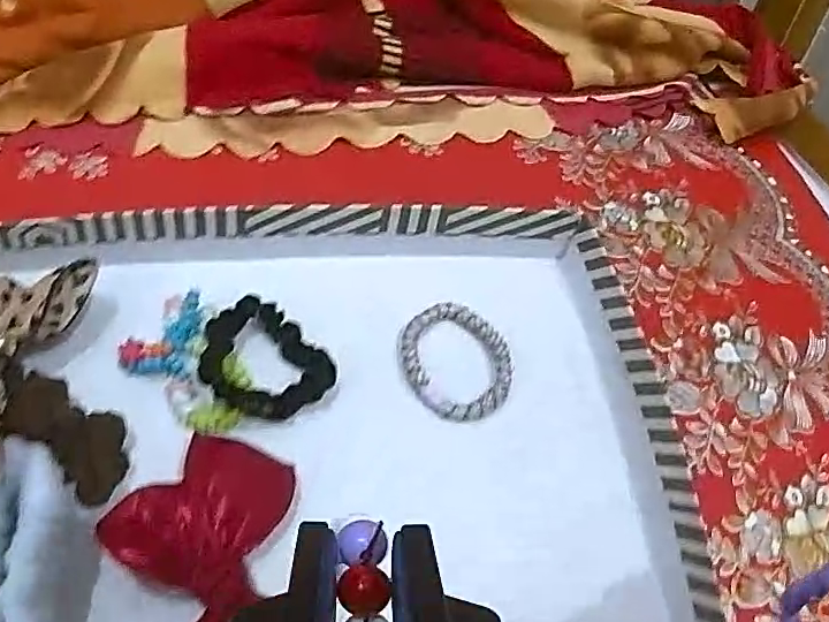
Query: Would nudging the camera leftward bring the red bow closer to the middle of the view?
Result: yes
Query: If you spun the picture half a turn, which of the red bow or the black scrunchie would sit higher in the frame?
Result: the red bow
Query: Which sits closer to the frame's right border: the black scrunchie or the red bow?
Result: the black scrunchie
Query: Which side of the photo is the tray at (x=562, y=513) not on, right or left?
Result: left
